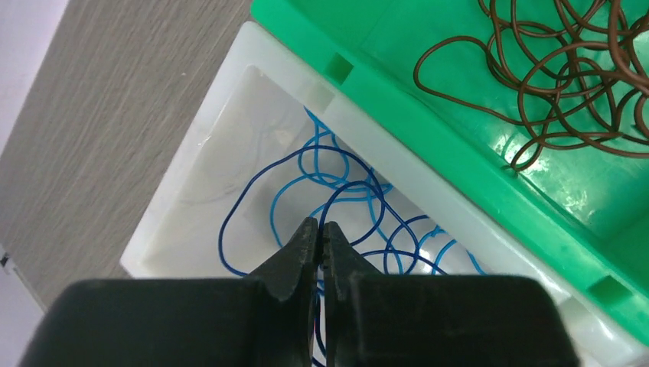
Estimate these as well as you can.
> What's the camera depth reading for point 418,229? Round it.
Somewhere near 17 centimeters.
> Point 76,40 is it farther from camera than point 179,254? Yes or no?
Yes.
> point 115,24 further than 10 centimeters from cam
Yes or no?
Yes.
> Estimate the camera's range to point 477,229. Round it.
About 9 centimeters.
